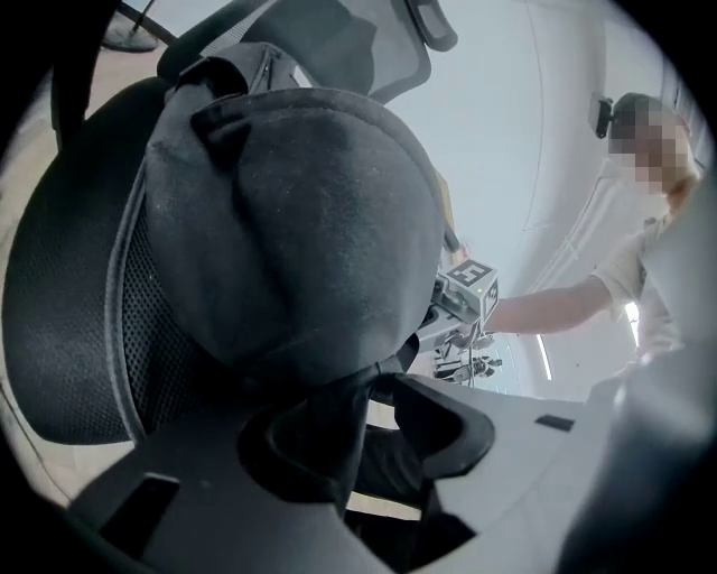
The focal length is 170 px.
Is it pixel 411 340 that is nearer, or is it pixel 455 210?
pixel 411 340

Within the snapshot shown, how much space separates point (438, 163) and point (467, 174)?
1.089ft

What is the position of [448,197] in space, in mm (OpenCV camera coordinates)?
(291, -298, 474)

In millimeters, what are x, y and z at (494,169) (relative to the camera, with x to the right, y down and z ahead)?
(1274, -1128, 1139)

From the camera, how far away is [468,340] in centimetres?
21.2

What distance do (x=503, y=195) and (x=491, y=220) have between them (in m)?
0.366

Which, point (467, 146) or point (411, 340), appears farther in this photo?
point (467, 146)

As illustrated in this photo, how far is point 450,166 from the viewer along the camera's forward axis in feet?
3.872

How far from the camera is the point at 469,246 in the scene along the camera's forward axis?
1.978 metres

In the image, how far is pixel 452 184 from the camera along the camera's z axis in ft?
4.375

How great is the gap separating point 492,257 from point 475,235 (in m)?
0.792

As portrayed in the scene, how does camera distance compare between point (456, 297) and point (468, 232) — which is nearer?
point (456, 297)

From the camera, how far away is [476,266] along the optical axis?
21.8 centimetres

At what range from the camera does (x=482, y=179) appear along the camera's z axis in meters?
1.254

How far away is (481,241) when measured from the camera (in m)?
2.035

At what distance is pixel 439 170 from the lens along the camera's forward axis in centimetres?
122.7

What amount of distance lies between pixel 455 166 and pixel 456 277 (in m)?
1.587

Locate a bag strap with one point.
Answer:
(337, 438)
